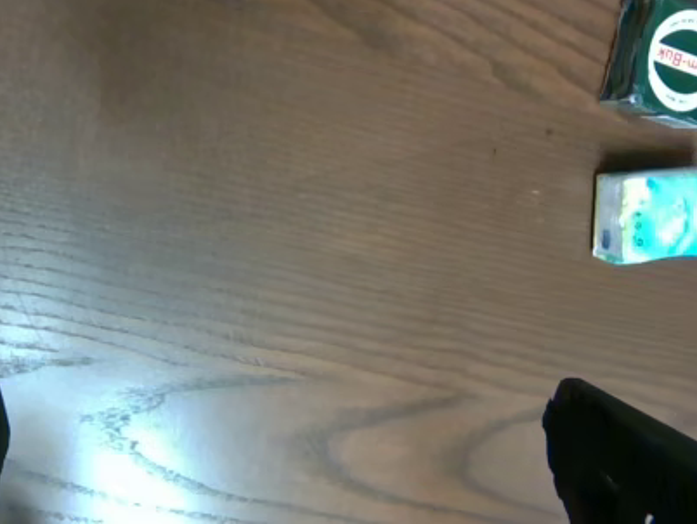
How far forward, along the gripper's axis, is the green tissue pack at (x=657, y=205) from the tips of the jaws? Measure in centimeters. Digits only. 22.5
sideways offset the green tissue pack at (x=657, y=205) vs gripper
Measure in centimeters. right 22.7
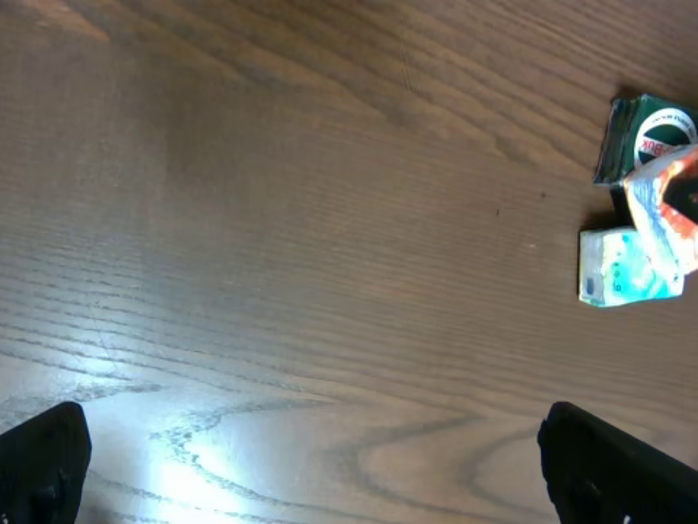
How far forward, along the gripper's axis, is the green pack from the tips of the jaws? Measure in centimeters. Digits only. 25.2
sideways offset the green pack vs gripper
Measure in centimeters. right 23.1
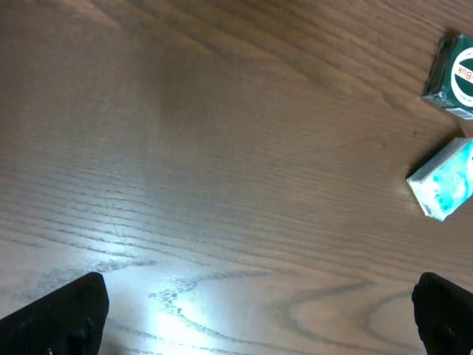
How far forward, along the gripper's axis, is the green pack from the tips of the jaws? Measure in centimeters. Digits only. 24.5
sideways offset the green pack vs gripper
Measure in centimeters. right 19.9
